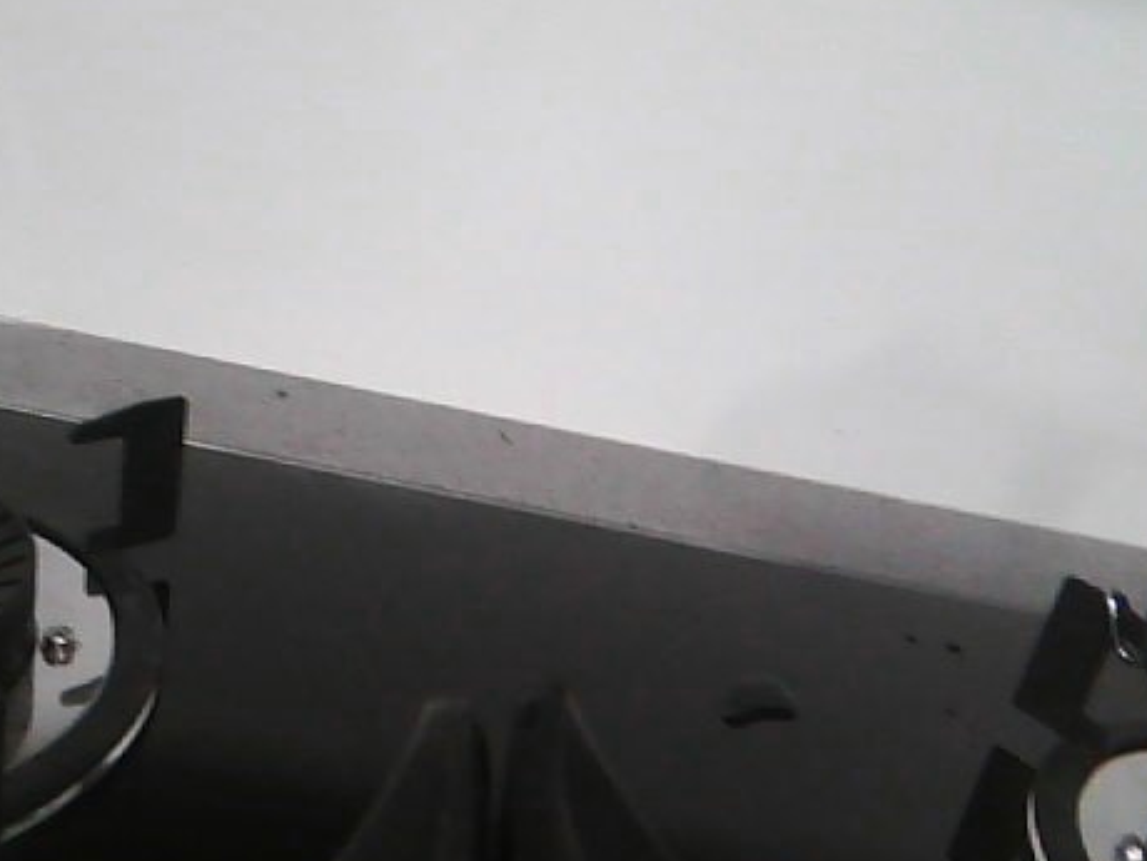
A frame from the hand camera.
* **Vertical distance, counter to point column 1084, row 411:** 2 in
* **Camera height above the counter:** 10 in
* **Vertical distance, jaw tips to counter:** 7 in
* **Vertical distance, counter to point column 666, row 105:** 6 in
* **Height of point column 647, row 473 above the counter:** 0 in
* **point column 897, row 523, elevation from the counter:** 0 in
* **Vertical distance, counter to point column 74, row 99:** 4 in
